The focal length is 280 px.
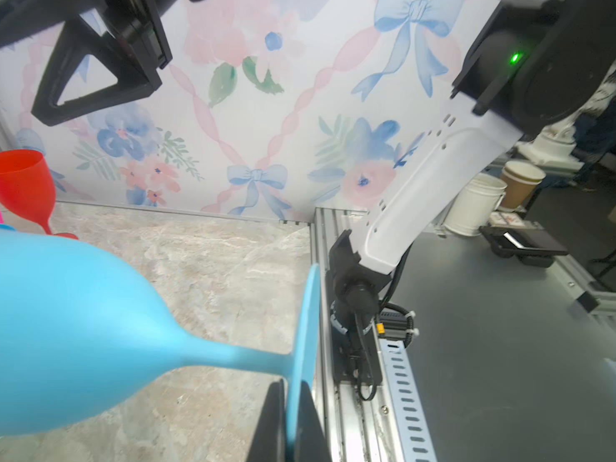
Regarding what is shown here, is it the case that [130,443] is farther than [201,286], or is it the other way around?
[201,286]

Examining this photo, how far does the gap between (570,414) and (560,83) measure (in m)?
0.422

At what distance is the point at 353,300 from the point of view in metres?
0.373

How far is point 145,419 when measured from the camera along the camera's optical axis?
327 mm

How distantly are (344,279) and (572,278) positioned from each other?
569mm

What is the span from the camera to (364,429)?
1.189ft

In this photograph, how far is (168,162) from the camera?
63.6 cm

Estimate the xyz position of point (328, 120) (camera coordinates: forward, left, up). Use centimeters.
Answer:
(58.5, -3.9, 21.2)

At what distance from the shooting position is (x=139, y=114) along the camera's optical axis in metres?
0.571

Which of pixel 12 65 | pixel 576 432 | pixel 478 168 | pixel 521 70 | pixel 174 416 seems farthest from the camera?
pixel 12 65

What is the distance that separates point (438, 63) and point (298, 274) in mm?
447

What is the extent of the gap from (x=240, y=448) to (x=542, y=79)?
0.445 metres

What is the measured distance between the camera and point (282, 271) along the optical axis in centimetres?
54.1

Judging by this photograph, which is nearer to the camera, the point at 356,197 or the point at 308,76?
the point at 308,76

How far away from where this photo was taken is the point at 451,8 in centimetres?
49.1

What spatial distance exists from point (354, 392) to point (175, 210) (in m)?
0.587

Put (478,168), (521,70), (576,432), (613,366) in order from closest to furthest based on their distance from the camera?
(521,70) → (478,168) → (576,432) → (613,366)

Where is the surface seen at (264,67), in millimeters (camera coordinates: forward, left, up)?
(523, 83, 285)

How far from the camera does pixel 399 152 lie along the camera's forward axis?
636 mm

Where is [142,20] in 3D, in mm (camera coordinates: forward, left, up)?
(173, 106, 125)

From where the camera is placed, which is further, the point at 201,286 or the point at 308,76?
the point at 308,76

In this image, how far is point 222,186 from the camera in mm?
675

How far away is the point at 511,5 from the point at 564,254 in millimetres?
596
